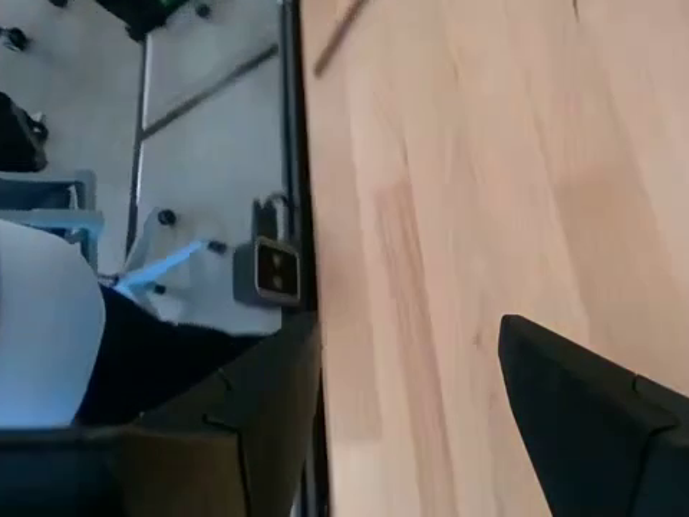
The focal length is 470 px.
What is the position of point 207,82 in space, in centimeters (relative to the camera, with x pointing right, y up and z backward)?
(-60.8, 78.7, -210.8)

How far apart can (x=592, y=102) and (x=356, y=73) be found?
0.201 meters

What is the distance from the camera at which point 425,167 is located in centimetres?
33.9

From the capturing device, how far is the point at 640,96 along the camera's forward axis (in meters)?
0.260

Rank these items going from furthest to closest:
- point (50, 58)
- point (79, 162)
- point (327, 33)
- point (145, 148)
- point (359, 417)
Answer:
point (50, 58) > point (79, 162) > point (145, 148) > point (327, 33) > point (359, 417)

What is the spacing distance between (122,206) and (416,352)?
7.532 ft

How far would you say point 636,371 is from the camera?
0.232 meters

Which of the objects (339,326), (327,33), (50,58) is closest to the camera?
(339,326)

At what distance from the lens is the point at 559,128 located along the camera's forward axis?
286 millimetres

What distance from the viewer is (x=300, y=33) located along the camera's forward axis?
0.469m

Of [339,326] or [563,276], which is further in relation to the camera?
[339,326]

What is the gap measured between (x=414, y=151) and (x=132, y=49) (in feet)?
9.374

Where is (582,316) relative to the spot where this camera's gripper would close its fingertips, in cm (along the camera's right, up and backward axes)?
(11.6, -1.5, -14.5)

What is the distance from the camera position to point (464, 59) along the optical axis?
1.118 feet

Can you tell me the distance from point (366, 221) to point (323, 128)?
0.354 ft

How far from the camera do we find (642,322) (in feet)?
0.771

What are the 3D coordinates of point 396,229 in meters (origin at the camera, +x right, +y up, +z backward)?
(0.039, 0.022, -0.341)

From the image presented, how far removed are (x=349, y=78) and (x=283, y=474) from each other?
1.253ft

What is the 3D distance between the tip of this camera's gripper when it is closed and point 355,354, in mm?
235

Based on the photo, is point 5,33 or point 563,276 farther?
point 5,33

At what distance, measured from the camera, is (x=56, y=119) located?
307.7cm

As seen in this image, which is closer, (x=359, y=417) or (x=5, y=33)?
(x=359, y=417)

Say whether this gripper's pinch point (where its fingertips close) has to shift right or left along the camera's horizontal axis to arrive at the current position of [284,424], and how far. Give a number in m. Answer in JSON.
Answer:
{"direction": "left", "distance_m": 0.027}

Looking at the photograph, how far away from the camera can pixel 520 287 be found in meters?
0.277

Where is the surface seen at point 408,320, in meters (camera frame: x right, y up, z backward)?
(0.044, -0.043, -0.318)

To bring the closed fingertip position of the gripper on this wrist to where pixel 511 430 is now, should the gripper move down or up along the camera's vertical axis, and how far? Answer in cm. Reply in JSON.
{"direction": "down", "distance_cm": 8.1}

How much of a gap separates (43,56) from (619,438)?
437.3cm
